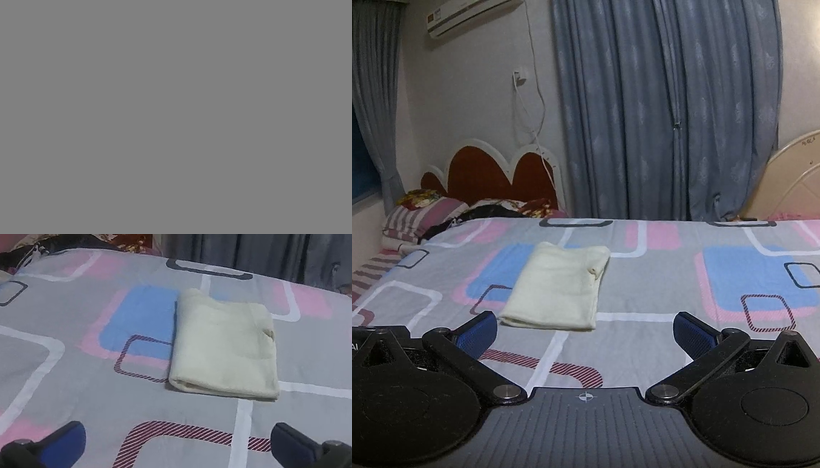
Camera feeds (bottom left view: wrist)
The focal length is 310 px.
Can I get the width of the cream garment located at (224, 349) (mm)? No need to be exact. 176 mm
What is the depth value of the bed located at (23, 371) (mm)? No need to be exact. 440 mm
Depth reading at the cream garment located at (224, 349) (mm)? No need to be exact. 500 mm
